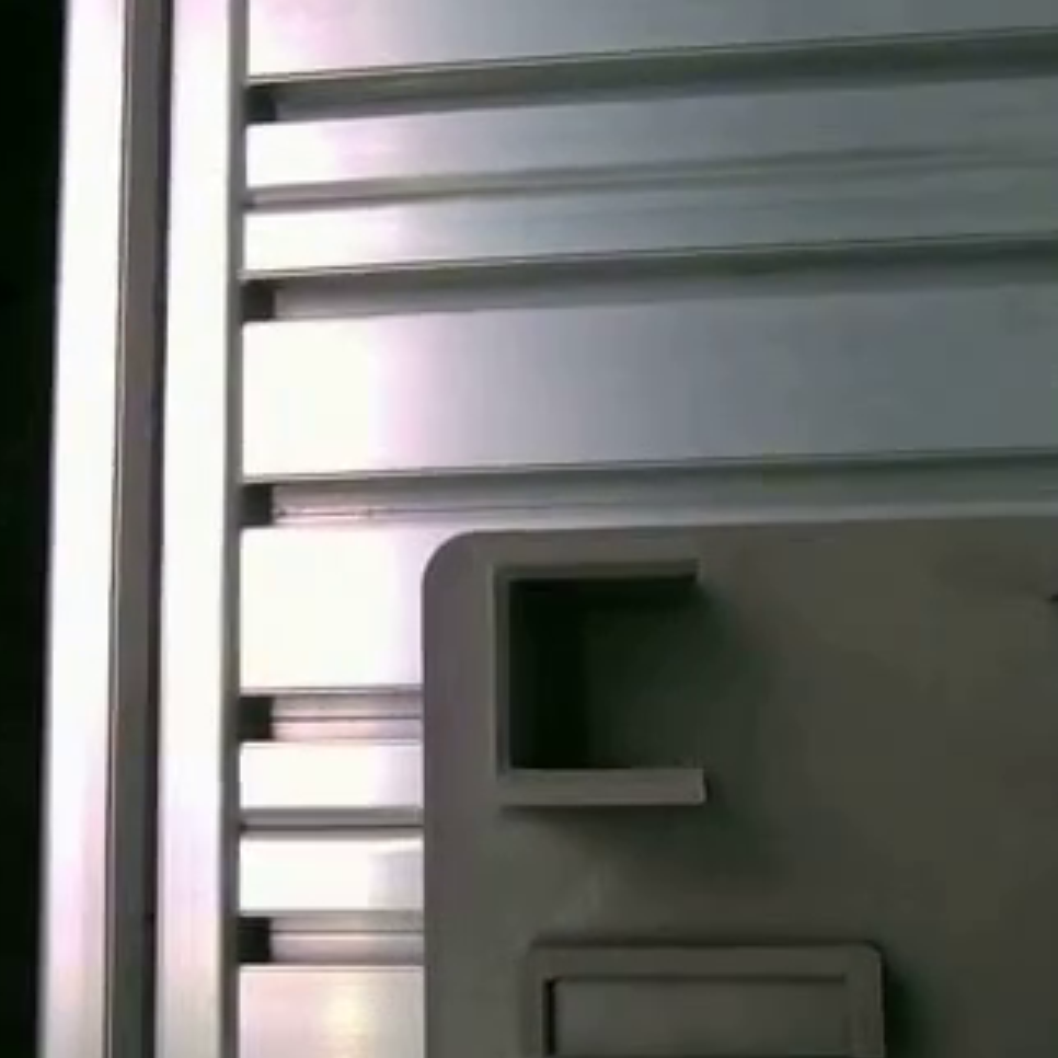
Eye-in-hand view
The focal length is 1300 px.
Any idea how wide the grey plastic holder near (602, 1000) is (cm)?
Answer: 1.7 cm.
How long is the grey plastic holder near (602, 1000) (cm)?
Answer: 5.6 cm.
